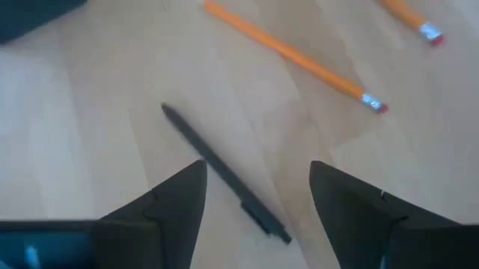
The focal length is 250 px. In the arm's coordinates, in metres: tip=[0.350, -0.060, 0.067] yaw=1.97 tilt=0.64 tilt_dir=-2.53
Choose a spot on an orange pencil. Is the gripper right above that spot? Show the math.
Orange pencil: at (330, 78)
Where the gripper would land: (270, 186)
Gap right in the image ~ 0.050 m
Gap up in the image ~ 0.085 m
Image right, in the arm's axes = (cos(yaw), sin(yaw)) = (cos(1.97), sin(1.97)) = (-0.389, 0.921)
Image up, in the arm's axes = (-sin(yaw), cos(yaw)) = (-0.921, -0.389)
Move = gap right * image right + gap up * image up = 0.050 * (-0.389, 0.921) + 0.085 * (-0.921, -0.389) = (-0.098, 0.013) m
New position = tip + move = (0.350, -0.060) + (-0.098, 0.013) = (0.252, -0.047) m
Length of the move = sqrt((-0.098)**2 + 0.013**2) = 0.099 m
Lined up (within 0.02 m)? 0.099 >= 0.02, so no
